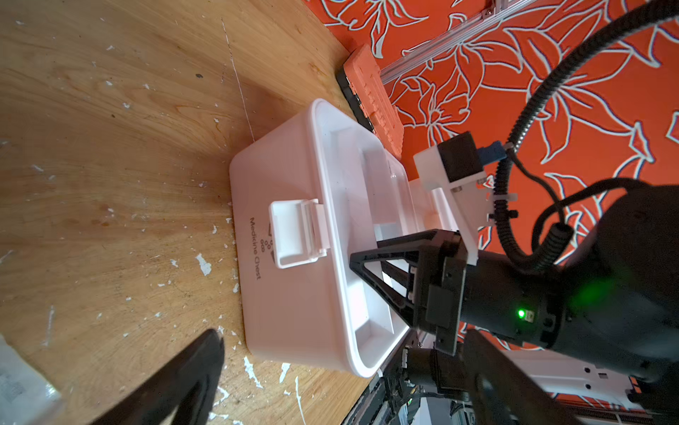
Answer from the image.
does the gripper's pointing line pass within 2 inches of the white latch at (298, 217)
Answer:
Yep
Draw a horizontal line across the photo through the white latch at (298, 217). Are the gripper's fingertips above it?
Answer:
Nope.
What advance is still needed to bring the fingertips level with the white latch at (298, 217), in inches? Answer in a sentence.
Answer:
The white latch at (298, 217) is 3.8 inches ahead.
